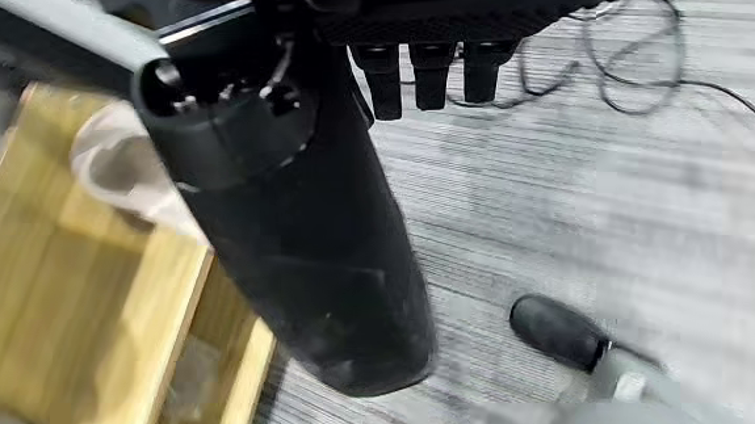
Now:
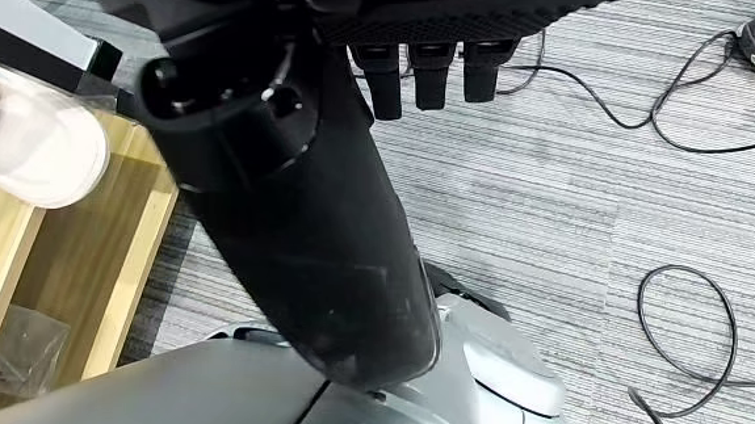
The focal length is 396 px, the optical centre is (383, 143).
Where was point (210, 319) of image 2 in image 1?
hidden
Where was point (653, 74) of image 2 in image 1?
out of view
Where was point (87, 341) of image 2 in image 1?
[234, 370]
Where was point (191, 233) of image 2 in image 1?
hidden
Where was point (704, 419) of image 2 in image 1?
out of view
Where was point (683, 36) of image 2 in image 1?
out of view
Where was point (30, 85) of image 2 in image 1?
hidden
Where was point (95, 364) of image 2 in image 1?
[242, 393]
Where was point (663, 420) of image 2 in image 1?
out of view
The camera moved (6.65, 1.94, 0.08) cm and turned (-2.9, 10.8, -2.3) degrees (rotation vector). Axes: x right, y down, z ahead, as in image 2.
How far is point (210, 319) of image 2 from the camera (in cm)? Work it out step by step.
Same point in image 1: hidden, so can't triangulate
Depth by eye ≈ 62.6 cm
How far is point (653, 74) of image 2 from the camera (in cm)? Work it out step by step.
Same point in image 1: out of view, so can't triangulate
Depth by eye ≈ 62.4 cm
